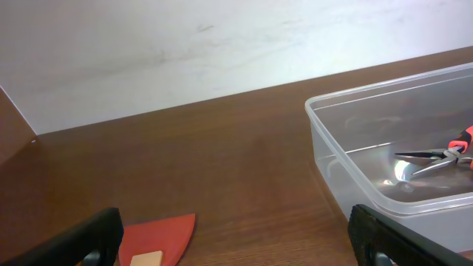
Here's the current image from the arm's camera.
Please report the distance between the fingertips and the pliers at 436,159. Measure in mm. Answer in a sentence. The Euclidean distance from the gripper fingertips to the pliers at 436,159 is 334 millimetres.
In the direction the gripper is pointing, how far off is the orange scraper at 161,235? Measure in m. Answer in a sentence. The forward offset of the orange scraper at 161,235 from the gripper's fingertips along the gripper's pointing direction is 0.132 metres.
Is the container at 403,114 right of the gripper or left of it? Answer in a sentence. To grasp the container at 403,114, the jaws have to slide right.
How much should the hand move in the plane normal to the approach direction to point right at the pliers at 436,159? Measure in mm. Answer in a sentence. To center the pliers at 436,159 on the tool axis, the gripper moves 258 millimetres to the right and 93 millimetres down.
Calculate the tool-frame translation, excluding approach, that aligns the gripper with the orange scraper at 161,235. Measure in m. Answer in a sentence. To line the gripper up with the orange scraper at 161,235 in its own frame, it should move 0.091 metres to the left and 0.163 metres down.
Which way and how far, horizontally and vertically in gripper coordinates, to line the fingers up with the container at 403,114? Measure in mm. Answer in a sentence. The sideways and vertical offset from the gripper's axis to the container at 403,114 is 228 millimetres to the right and 49 millimetres down.
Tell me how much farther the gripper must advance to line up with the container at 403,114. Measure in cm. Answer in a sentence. Measured along the approach axis, the fingertips are short of the container at 403,114 by 23.5 centimetres.
